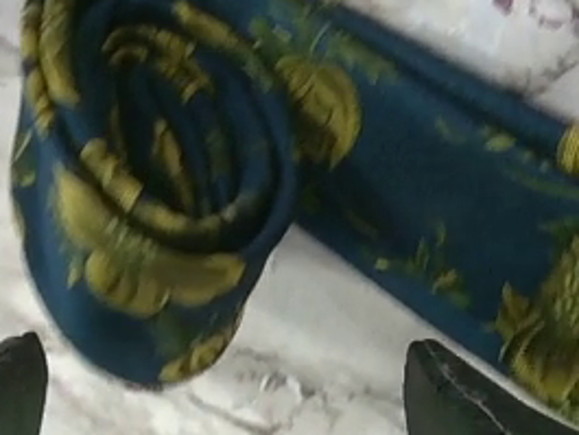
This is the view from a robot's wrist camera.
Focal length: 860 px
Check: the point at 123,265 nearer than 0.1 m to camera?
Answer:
no
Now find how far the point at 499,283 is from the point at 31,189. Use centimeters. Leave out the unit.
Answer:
9.0
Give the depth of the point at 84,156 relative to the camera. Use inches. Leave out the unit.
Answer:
5.7
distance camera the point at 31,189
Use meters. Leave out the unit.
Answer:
0.161
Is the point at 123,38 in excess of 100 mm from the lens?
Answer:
yes
